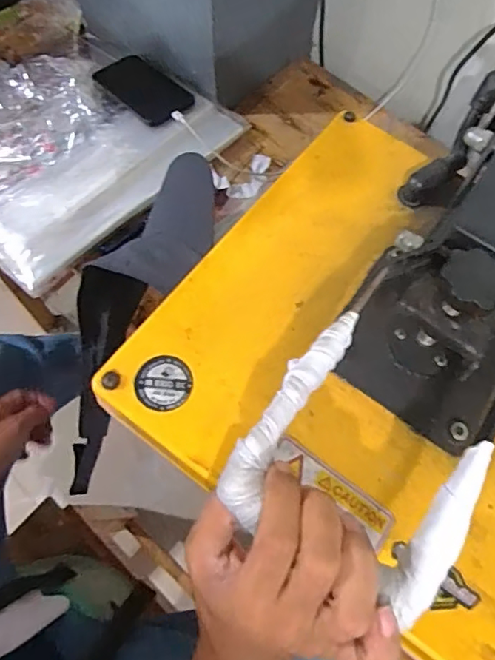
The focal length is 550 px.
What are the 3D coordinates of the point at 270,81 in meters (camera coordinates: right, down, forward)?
(0.036, -0.399, 0.825)

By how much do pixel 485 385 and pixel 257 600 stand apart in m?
0.234

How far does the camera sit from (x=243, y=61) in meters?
0.781

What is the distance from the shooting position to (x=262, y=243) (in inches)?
18.97

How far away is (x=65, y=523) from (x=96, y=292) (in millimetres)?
337

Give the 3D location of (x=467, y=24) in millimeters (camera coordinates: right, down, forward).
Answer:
(277, -385, 630)

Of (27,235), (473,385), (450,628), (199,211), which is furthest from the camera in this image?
(27,235)

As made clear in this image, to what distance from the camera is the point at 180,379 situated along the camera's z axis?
428 mm

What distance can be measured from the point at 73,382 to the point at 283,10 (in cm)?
67.6

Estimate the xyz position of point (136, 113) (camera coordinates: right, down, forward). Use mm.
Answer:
(-155, -305, 737)

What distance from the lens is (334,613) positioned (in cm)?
28.5

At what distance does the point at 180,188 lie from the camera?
0.591 meters

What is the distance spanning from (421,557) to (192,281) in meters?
0.265

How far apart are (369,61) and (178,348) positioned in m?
0.624

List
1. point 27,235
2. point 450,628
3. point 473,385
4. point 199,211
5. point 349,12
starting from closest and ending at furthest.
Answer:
1. point 450,628
2. point 473,385
3. point 199,211
4. point 27,235
5. point 349,12

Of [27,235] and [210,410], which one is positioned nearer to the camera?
[210,410]

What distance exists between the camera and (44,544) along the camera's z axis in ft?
2.584

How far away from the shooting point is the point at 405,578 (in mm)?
297

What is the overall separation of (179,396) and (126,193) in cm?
35.4

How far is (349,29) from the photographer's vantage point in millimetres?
777

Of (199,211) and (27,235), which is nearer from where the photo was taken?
(199,211)

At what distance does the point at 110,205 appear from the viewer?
0.677 meters
